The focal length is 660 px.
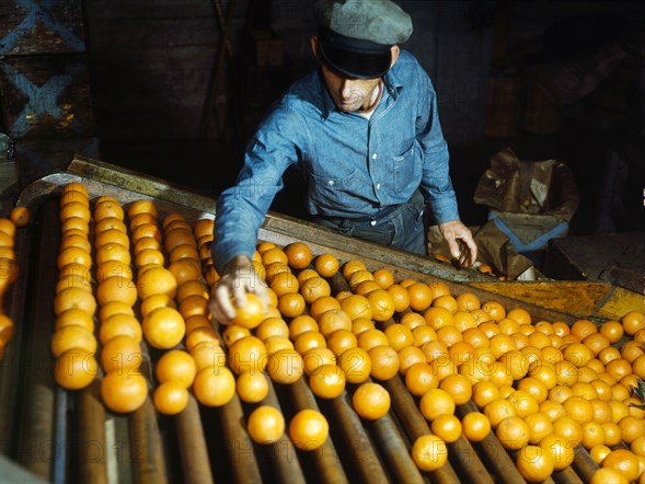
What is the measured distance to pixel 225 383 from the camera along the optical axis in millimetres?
2132

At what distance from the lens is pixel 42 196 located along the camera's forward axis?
3061mm

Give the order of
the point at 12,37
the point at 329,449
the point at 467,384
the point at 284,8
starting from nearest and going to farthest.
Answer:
the point at 329,449 < the point at 467,384 < the point at 12,37 < the point at 284,8

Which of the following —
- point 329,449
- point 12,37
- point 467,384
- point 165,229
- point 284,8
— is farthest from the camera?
point 284,8

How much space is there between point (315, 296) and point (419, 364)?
0.55 meters

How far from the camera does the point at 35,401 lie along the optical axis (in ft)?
6.33

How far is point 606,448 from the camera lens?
2.44 m

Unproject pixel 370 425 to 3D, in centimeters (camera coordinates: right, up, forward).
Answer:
(16, -63, 226)

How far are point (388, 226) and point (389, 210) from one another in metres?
0.09

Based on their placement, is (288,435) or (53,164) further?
(53,164)

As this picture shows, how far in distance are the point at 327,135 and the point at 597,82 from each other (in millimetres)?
5321

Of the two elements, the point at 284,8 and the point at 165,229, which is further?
the point at 284,8

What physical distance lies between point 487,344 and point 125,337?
1487mm

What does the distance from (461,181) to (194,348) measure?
587cm

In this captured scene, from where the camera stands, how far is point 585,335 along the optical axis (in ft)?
10.2

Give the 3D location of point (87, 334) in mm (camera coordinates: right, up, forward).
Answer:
(-762, -299, 2131)

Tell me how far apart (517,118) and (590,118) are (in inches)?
37.4

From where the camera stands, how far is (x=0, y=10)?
4647mm

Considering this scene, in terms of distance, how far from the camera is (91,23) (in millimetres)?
7072

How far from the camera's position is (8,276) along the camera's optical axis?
249 centimetres

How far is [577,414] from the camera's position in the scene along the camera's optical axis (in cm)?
253

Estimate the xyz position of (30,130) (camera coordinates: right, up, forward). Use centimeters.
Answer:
(-220, 84, 495)

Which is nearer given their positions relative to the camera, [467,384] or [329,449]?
[329,449]
